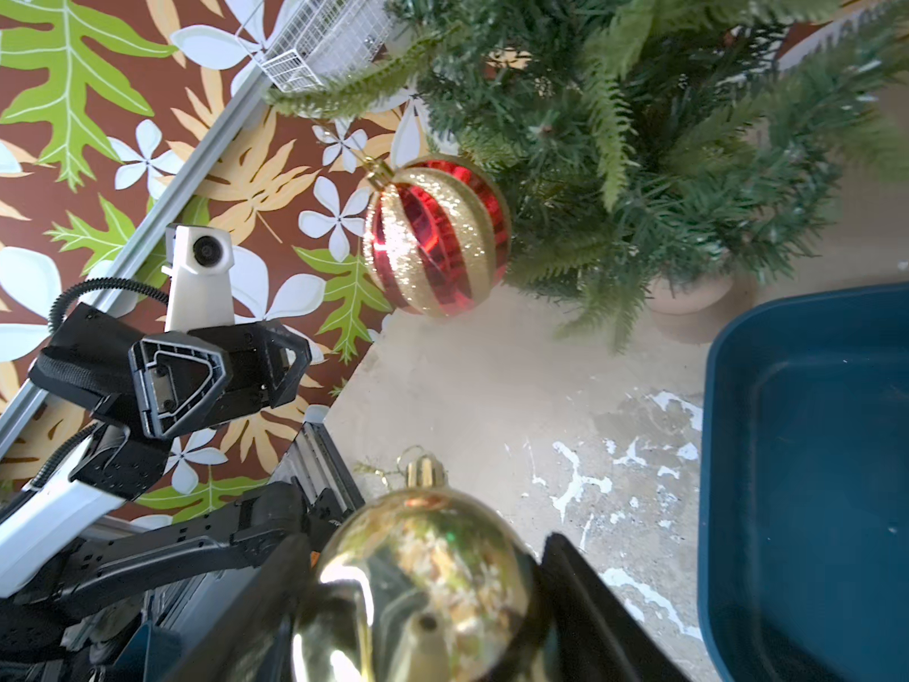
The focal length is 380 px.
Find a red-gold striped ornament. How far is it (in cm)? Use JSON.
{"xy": [438, 223], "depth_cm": 16.5}
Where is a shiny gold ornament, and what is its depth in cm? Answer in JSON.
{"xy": [422, 604], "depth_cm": 6.9}
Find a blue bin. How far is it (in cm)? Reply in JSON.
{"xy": [835, 552], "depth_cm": 24.0}
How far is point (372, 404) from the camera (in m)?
0.68
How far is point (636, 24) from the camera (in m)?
0.14
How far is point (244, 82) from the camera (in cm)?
59.6
